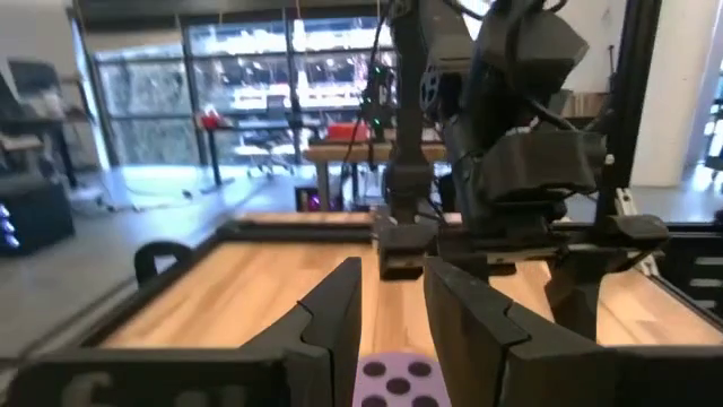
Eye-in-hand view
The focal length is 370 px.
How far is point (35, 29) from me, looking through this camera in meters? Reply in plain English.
I'd estimate 4.03 m.
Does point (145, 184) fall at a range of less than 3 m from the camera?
Nope
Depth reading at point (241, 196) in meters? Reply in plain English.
Close to 4.27 m.
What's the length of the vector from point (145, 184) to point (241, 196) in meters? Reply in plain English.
Around 1.42 m, point to point.
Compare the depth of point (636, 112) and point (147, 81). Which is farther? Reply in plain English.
Point (147, 81) is deeper.
